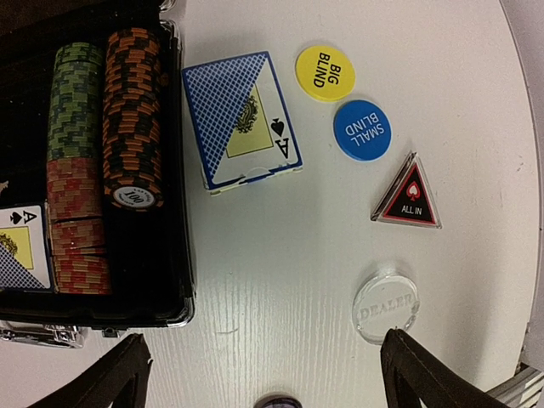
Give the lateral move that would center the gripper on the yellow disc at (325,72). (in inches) 2.0 inches right
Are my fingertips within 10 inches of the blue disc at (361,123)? yes
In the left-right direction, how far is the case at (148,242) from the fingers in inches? 3.1 inches left
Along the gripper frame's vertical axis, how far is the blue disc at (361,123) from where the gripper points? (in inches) 1.9 inches up
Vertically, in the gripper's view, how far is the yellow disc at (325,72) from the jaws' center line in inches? 3.4 inches up
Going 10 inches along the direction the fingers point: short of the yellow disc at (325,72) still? no
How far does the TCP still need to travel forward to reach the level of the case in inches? 3.8 inches
